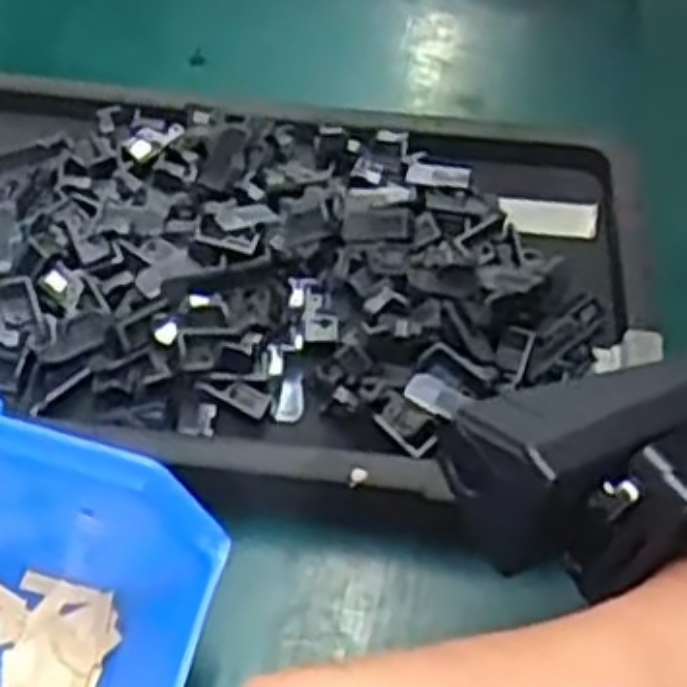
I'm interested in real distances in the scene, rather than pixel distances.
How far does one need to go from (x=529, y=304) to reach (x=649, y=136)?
0.412ft

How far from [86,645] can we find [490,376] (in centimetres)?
13.7

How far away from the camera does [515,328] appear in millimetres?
360

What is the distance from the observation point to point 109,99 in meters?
0.408

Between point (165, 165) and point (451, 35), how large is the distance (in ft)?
0.525

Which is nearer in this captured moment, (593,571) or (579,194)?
(593,571)

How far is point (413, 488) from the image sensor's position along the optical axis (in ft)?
1.057

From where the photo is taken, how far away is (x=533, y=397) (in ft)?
0.830

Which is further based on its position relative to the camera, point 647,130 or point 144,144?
point 647,130

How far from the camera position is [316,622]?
32.1 cm

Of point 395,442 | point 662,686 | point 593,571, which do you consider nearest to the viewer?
point 662,686

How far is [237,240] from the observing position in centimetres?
36.9

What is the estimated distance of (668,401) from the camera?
25.5 cm

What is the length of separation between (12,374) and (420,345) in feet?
0.401

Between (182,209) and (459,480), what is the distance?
0.543 feet

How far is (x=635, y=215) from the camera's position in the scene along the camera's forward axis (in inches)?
15.31

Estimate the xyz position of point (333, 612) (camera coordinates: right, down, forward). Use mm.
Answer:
(-3, 73, 323)

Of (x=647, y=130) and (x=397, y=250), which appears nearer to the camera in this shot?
(x=397, y=250)

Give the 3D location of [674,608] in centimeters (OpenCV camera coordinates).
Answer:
(6.1, 4.9, 22.3)

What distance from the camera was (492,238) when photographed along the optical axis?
38.5cm

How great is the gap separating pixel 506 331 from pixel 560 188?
0.248 ft

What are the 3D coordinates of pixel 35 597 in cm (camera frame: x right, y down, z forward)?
(-8.3, 6.9, 31.4)

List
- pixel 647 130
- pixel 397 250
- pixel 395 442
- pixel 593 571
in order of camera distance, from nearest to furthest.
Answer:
1. pixel 593 571
2. pixel 395 442
3. pixel 397 250
4. pixel 647 130
